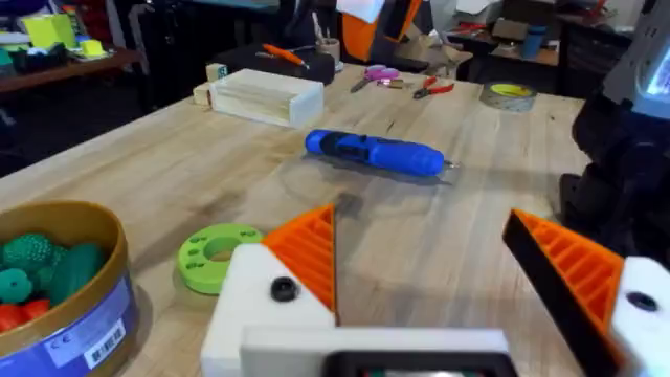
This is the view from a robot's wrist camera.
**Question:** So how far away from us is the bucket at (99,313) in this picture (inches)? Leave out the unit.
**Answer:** 9.9

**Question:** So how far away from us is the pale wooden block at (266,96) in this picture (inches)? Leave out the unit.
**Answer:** 27.0

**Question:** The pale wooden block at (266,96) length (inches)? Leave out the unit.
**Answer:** 8.4

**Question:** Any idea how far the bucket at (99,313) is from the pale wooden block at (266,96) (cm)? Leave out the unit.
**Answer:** 50.4

